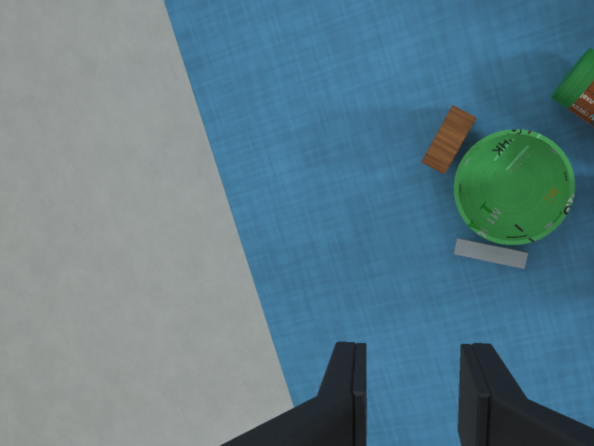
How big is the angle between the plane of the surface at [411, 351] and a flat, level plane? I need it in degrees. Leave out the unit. 0
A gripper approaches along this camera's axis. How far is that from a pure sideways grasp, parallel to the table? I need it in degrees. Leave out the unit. 69
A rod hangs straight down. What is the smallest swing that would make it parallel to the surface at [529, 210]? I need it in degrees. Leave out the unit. 57
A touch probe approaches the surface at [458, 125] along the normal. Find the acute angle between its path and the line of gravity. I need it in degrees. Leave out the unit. 0
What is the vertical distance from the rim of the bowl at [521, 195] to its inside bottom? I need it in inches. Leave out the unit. 1.1
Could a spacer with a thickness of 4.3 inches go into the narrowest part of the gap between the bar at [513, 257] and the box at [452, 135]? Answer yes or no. No
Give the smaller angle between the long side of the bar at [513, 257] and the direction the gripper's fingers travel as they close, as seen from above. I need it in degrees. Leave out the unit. 10
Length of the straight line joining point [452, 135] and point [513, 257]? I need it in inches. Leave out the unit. 5.2
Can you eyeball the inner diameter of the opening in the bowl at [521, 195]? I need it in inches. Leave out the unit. 3.4
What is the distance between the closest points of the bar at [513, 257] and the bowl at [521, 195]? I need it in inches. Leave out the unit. 0.6
